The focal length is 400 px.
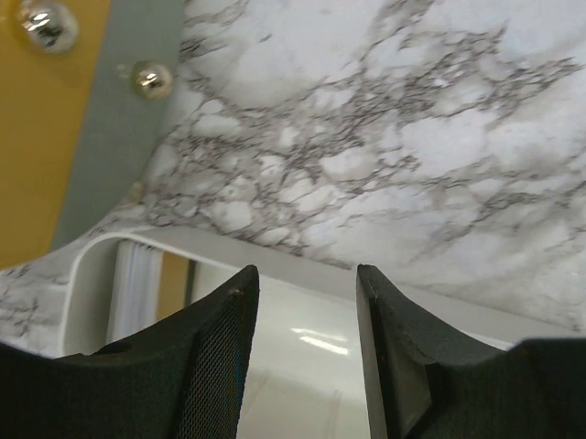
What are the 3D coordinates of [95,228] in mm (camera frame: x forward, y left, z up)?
(322, 153, -7)

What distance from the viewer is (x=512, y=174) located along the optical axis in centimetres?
25.9

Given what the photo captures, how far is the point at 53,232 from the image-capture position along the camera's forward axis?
21.8cm

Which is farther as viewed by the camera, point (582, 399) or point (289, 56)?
point (289, 56)

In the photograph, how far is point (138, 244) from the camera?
0.836ft

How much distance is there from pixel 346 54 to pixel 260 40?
6.3 centimetres

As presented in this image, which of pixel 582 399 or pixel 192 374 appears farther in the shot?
pixel 192 374

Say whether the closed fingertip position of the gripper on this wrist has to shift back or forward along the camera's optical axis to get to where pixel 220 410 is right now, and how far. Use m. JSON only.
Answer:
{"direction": "back", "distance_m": 0.056}

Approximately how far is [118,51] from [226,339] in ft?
0.619

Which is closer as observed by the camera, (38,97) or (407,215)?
(38,97)

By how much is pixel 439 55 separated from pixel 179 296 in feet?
0.791

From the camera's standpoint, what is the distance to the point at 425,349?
0.070 meters

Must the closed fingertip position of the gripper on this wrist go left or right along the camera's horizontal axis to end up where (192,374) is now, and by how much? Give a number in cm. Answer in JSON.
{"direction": "left", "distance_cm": 2.4}

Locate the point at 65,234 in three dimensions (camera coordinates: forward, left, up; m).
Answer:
(0.228, 0.124, -0.008)

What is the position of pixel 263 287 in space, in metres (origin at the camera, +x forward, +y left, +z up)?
(0.297, 0.022, -0.051)

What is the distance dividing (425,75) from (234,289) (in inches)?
8.65

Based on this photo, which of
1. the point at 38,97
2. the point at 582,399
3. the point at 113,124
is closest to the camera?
the point at 582,399

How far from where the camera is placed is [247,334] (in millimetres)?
123

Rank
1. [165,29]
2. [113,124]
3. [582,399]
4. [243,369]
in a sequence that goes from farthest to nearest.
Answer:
[165,29] → [113,124] → [243,369] → [582,399]

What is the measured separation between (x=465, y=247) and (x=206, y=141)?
202mm

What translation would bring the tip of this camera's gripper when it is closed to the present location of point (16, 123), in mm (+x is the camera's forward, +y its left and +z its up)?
(28, 122, 61)

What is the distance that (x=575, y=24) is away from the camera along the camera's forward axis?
245mm

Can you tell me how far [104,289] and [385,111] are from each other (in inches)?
8.57

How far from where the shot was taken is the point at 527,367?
32 mm

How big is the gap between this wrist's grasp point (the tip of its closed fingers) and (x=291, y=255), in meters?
0.143

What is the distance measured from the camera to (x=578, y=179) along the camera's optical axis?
0.250 metres

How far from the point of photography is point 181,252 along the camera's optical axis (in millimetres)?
240
